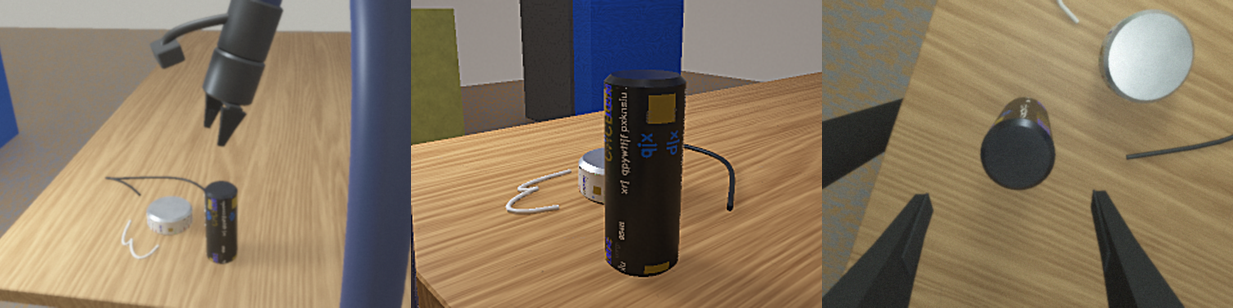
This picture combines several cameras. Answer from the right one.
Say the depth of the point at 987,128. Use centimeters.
34.9 centimeters.
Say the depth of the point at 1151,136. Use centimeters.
34.6 centimeters.
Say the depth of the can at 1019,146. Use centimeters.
21.4 centimeters.
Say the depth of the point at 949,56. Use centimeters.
32.8 centimeters.
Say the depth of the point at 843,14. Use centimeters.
94.8 centimeters.
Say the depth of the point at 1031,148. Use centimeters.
21.5 centimeters.
